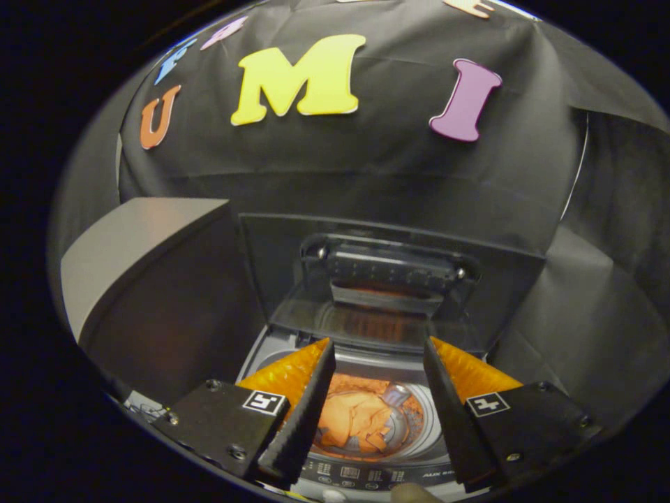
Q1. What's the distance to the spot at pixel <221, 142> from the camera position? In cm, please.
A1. About 54.2 centimetres

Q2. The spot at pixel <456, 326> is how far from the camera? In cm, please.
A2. About 25.6 centimetres

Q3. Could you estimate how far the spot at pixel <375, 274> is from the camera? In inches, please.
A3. About 8.7 inches

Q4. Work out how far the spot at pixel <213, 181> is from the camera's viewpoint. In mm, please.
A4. About 640 millimetres

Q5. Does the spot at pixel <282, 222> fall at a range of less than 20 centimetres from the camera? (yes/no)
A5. No

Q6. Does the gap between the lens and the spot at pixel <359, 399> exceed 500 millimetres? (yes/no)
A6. No

